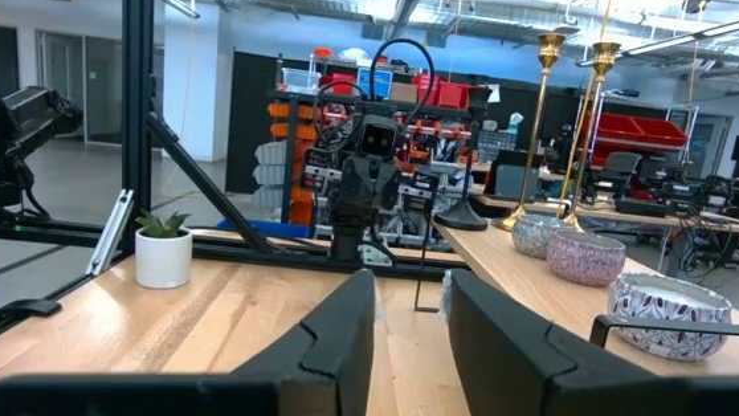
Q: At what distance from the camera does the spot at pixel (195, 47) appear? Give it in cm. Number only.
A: 497.9
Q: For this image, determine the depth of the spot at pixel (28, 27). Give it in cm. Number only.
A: 441.3
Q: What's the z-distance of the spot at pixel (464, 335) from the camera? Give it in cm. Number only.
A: 9.0
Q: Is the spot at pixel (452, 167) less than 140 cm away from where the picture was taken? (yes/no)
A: no
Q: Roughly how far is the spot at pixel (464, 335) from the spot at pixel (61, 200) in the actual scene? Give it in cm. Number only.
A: 404.8
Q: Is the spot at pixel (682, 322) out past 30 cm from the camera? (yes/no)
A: no
